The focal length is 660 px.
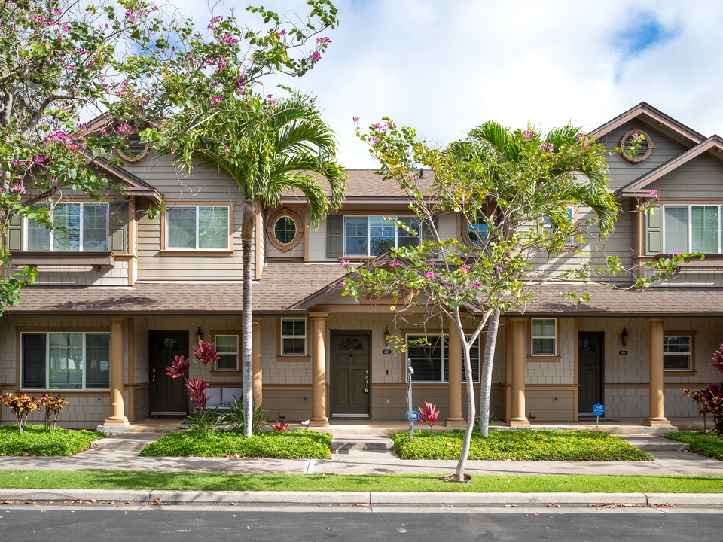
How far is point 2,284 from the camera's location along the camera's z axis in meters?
11.5

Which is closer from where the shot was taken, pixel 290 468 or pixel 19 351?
pixel 290 468

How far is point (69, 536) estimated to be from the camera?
793 centimetres

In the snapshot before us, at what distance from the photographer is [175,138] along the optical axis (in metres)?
11.5

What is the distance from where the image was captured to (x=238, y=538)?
782 centimetres

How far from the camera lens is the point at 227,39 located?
11116mm

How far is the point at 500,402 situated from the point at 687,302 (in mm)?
5117

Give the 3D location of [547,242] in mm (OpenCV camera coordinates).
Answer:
(3063, -466, 10911)

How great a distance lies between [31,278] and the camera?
37.5ft

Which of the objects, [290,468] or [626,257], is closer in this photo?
[290,468]

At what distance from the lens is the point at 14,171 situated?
35.5ft

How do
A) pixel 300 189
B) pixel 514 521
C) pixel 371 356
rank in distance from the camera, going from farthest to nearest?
pixel 371 356 > pixel 300 189 > pixel 514 521

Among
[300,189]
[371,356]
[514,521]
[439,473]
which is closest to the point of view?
[514,521]

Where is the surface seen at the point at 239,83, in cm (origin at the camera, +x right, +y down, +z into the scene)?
(-209, -323, 1149)

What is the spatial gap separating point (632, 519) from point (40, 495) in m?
8.30

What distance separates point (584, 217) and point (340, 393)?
7.70m

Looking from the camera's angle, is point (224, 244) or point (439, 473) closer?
point (439, 473)

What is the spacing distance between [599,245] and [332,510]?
35.2ft

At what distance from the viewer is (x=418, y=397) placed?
1696cm

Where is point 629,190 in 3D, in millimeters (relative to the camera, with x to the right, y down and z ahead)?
(6494, -1945, 16002)

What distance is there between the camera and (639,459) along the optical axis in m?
12.6

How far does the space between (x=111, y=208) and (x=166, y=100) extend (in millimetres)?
5289

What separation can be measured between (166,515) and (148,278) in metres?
8.52
